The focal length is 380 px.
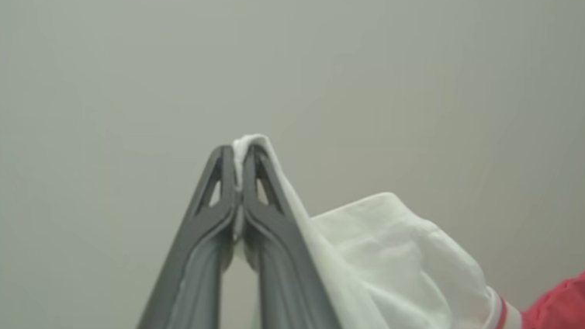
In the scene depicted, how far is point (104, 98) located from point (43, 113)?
0.07 meters

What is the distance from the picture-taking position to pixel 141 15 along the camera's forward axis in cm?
40.4

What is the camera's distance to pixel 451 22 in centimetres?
49.0

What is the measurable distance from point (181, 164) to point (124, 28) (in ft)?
0.56

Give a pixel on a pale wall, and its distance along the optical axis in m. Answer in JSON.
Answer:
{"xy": [35, 60], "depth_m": 0.371}

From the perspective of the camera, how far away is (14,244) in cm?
35.3

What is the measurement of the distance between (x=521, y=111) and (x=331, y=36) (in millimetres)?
242

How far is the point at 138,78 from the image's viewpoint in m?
0.39

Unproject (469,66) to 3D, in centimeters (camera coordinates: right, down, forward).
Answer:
(20.8, -11.9, 48.3)

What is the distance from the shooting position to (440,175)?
466 millimetres

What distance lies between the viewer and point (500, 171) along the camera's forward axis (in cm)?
49.2

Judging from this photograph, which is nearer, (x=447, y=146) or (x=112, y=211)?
(x=112, y=211)

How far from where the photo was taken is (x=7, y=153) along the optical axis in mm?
354

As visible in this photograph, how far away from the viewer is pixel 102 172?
14.96 inches

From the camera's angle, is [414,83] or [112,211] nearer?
[112,211]

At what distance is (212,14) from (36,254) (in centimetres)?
33.1

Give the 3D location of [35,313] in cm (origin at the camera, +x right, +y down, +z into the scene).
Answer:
(-26.8, 15.9, 36.5)
